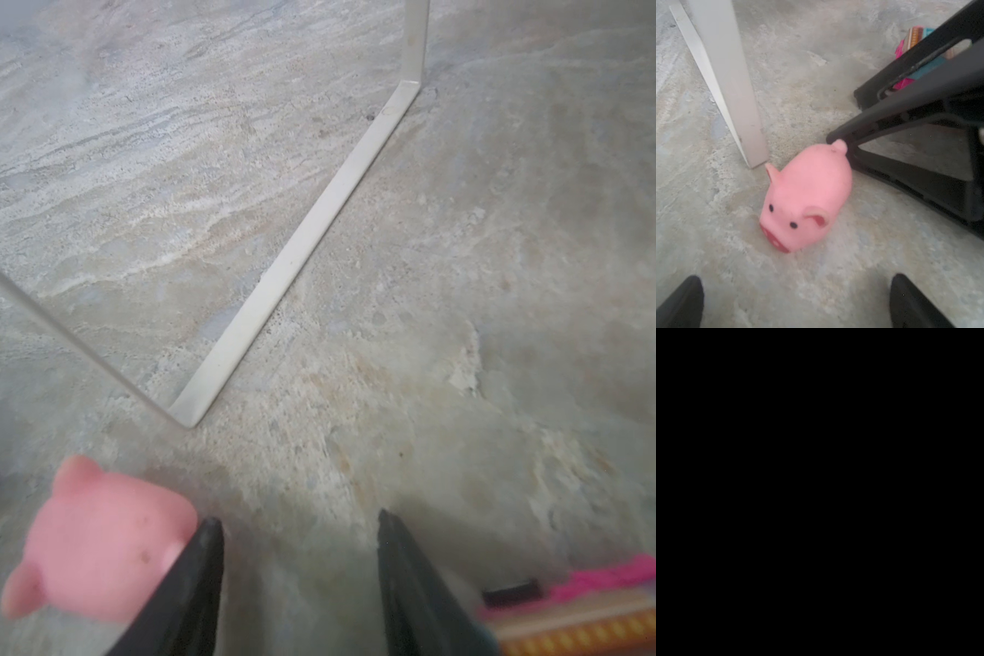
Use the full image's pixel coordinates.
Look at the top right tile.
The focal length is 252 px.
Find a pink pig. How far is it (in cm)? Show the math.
Position in the image: (805, 197)
Opposite edges: (760, 215), (851, 178)
Size in the image = sqrt((851 - 760)**2 + (215 - 178)**2) = 98 px
Real size ~ 4.1 cm
Distance = focal length * real size / size in the image = 252 * 4.1 / 98 = 10.5 cm
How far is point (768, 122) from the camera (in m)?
0.157
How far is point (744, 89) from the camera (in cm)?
9.6
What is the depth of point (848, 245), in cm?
11.1
